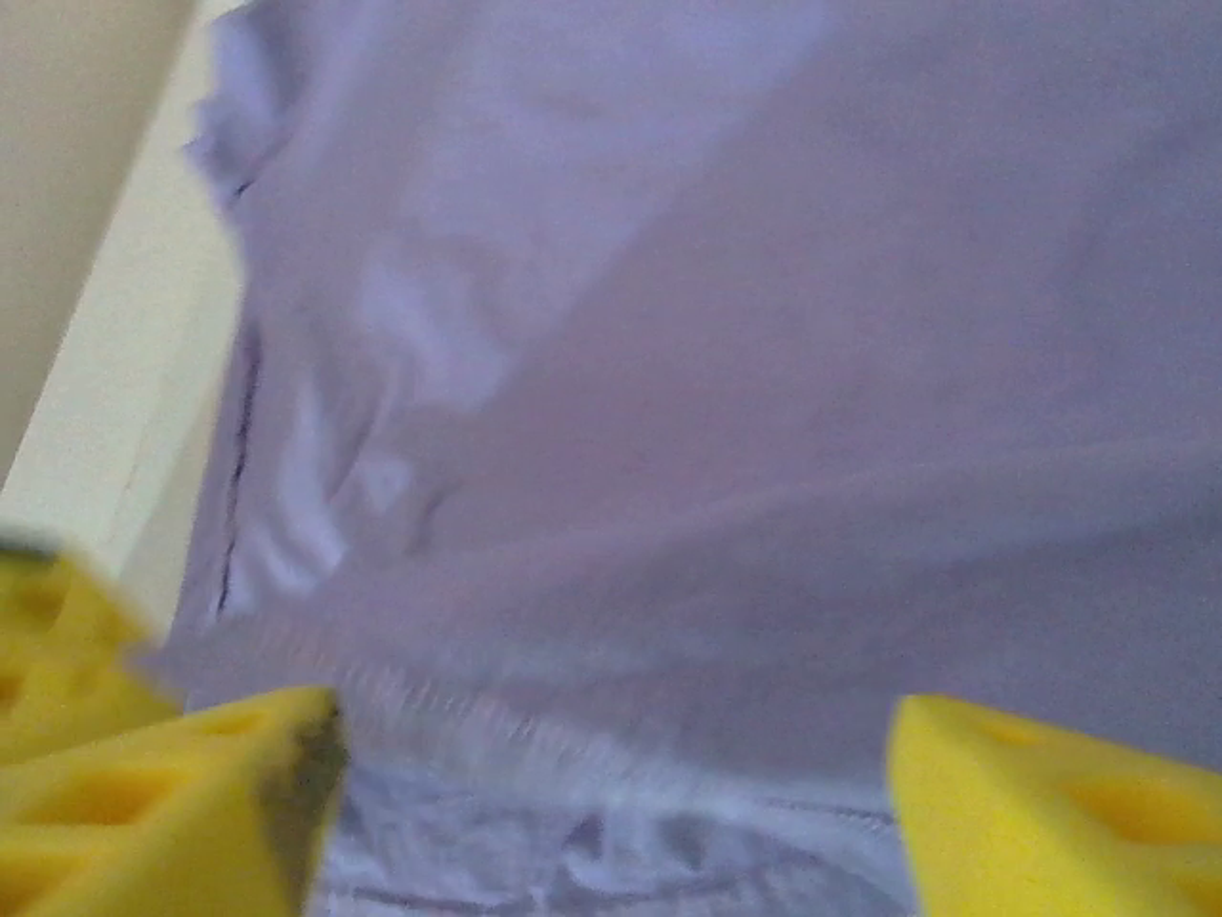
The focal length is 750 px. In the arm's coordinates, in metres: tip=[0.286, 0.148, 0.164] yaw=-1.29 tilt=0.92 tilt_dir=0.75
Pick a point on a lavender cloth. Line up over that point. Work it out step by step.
Lavender cloth: at (728, 373)
Spot straight below the gripper: (881, 715)
Offset right in the picture ≈ -0.044 m
Offset up in the picture ≈ 0.119 m
Picture right, in the arm's axes = (cos(yaw), sin(yaw)) = (cos(-1.29), sin(-1.29)) = (0.277, -0.961)
Picture up, in the arm's axes = (-sin(yaw), cos(yaw)) = (0.961, 0.277)
Move = offset right · picture right + offset up · picture up = -0.044 · (0.277, -0.961) + 0.119 · (0.961, 0.277) = (0.102, 0.075) m
New position = tip + move = (0.286, 0.148) + (0.102, 0.075) = (0.388, 0.223) m
Length of the move = √(0.102² + 0.075²) = 0.127 m
Lined up before moving (within 0.02 m)? 0.127 ≥ 0.02, so no
